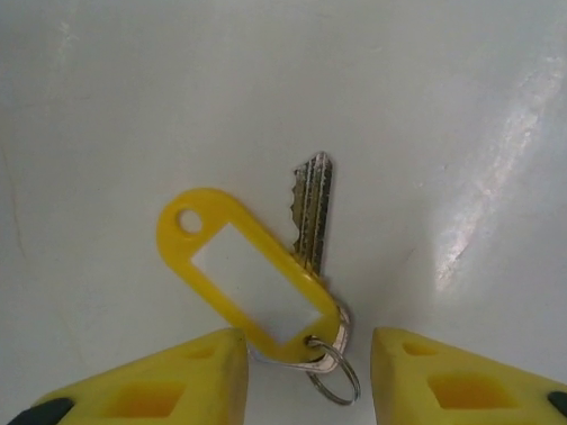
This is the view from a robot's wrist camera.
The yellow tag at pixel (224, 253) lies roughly 28 millimetres from the fingertips.
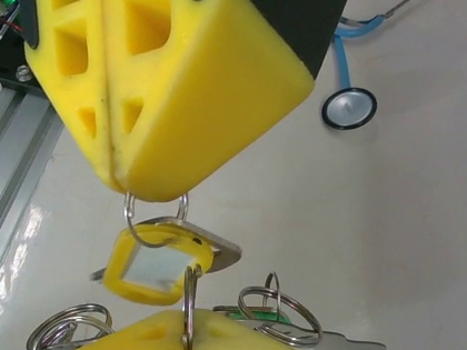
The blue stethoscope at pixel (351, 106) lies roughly 337 millimetres from the fingertips.
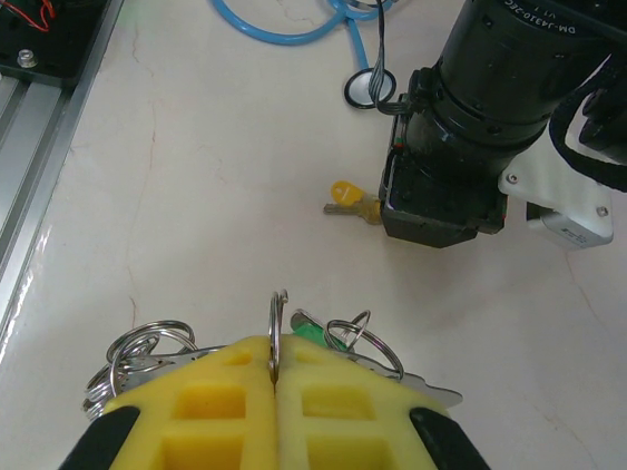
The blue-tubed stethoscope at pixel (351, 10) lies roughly 430 millimetres from the fingertips.
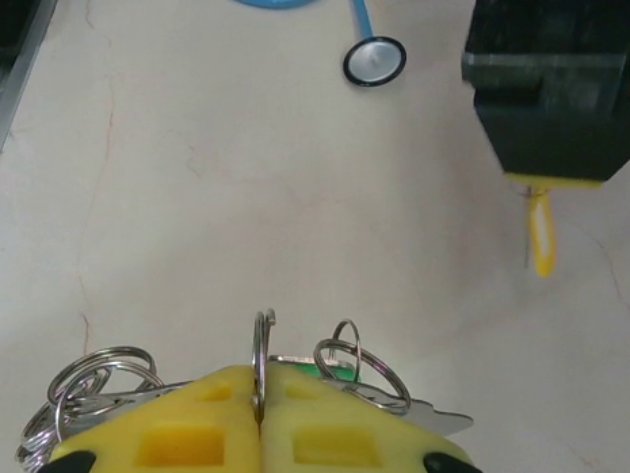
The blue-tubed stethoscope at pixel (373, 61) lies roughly 341 millimetres from the fingertips.
